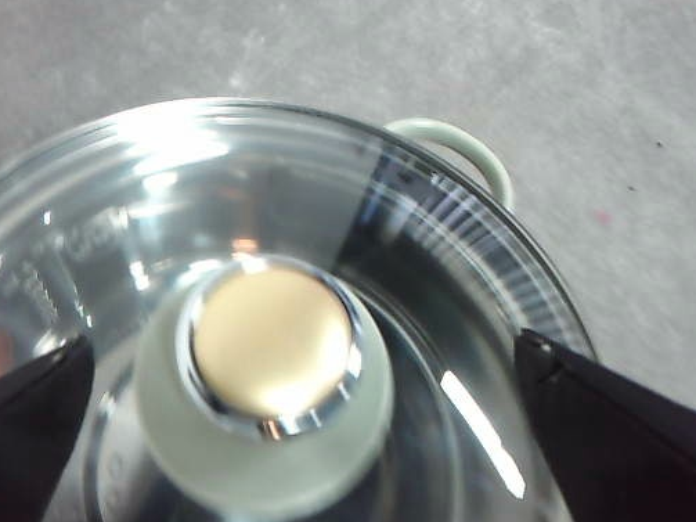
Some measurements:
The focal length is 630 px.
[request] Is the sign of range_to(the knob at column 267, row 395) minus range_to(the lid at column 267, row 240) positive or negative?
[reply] negative
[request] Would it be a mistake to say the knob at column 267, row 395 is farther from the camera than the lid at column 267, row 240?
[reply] yes
